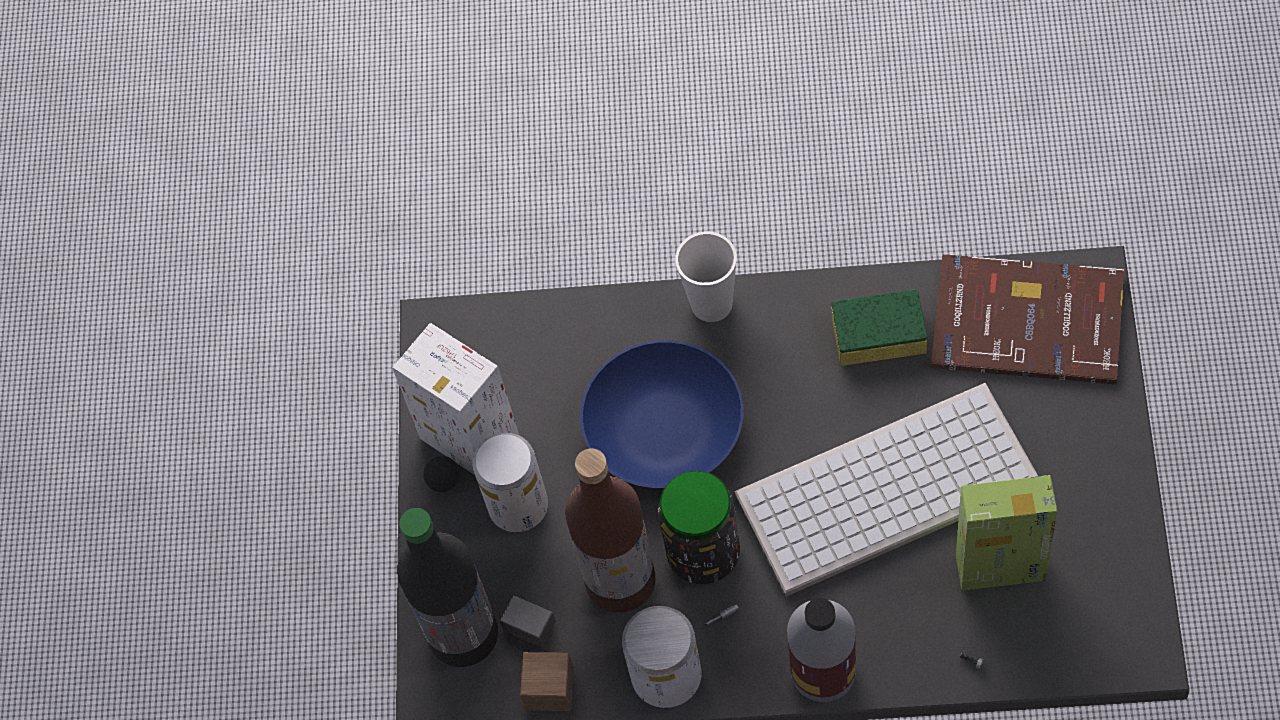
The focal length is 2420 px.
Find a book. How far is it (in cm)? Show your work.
Location: (1028, 319)
Edges: (937, 310), (1119, 326)
Span in the image = sqrt((1119 - 937)**2 + (326 - 310)**2) = 183 px
Actual span ~ 19.9 cm
Distance from the camera = focal length * actual span / span in the image = 2420 * 19.9 / 183 = 263.2 cm
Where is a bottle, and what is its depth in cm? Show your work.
Location: (609, 536)
Edges: (572, 539), (643, 521)
Span in the image = sqrt((643 - 572)**2 + (539 - 521)**2) = 73 px
Actual span ~ 7.4 cm
Distance from the camera = focal length * actual span / span in the image = 2420 * 7.4 / 73 = 245.3 cm
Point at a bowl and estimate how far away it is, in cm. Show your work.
Location: (662, 412)
Edges: (584, 438), (738, 386)
Span in the image = sqrt((738 - 584)**2 + (438 - 386)**2) = 163 px
Actual span ~ 17.9 cm
Distance from the camera = focal length * actual span / span in the image = 2420 * 17.9 / 163 = 265.8 cm
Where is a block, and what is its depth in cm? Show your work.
Location: (547, 681)
Edges: (521, 680), (572, 682)
Span in the image = sqrt((572 - 521)**2 + (682 - 680)**2) = 51 px
Actual span ~ 5.3 cm
Distance from the camera = focal length * actual span / span in the image = 2420 * 5.3 / 51 = 251.5 cm
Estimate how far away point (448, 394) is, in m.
2.52
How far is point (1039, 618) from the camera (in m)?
2.53
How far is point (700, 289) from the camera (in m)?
2.64
